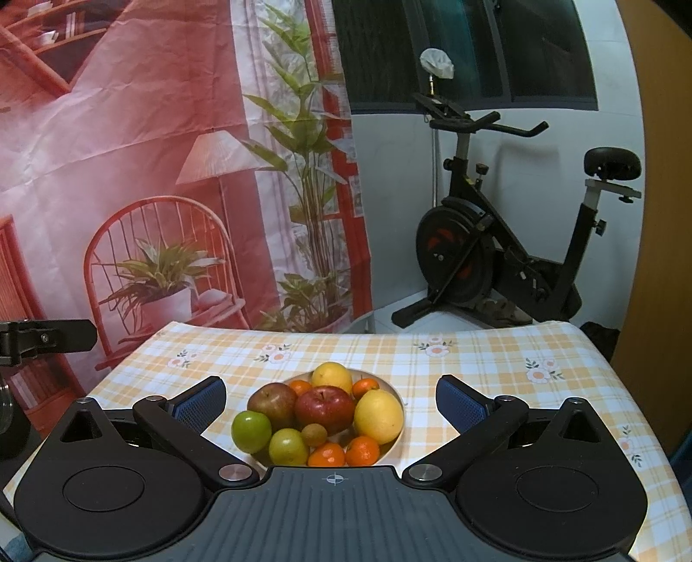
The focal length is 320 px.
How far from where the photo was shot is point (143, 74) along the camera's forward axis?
0.54 metres

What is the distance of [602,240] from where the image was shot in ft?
3.04

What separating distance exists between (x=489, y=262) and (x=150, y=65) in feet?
4.42

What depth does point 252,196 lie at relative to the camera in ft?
2.77

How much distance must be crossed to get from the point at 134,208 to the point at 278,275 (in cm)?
47.0

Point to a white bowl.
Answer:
(396, 395)

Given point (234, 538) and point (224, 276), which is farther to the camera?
point (224, 276)

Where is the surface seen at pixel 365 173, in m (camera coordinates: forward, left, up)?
(1.425, -0.162, 0.605)

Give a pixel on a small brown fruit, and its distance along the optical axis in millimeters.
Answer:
(312, 434), 324 millimeters

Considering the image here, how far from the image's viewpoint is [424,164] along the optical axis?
1.54m

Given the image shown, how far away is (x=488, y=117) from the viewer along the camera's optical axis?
30.81 inches

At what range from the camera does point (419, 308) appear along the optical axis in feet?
5.10

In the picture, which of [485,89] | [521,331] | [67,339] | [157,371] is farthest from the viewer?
[485,89]

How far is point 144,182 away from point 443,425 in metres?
0.78

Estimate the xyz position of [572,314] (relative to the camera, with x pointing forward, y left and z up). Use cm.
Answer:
(95.4, -89.7, -4.5)

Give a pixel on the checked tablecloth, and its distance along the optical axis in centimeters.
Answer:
[475, 363], 45.4 centimeters

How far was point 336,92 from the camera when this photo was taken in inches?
35.64

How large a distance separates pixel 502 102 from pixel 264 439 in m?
1.69

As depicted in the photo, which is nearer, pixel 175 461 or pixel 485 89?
pixel 175 461

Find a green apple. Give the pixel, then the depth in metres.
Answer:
(252, 430), 0.321 metres

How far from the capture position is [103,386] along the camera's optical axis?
0.52 metres
